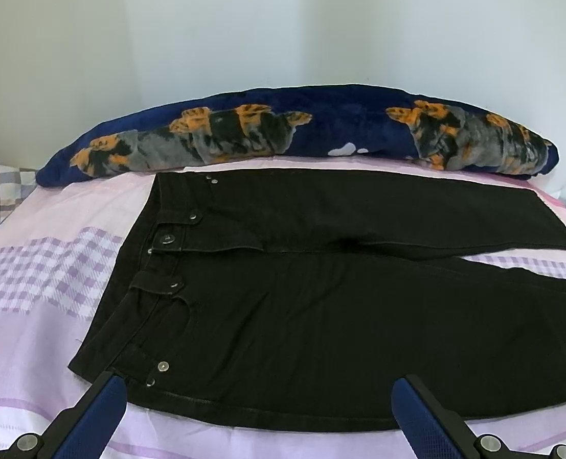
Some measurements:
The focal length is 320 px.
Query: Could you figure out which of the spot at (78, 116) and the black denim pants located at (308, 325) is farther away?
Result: the spot at (78, 116)
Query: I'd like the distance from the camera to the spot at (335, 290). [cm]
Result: around 27.8 cm
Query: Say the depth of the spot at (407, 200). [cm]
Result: around 44.6 cm
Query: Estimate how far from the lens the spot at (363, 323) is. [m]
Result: around 0.257 m
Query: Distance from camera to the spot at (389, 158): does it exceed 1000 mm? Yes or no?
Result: no
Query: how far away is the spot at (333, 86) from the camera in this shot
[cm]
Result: around 54.7 cm
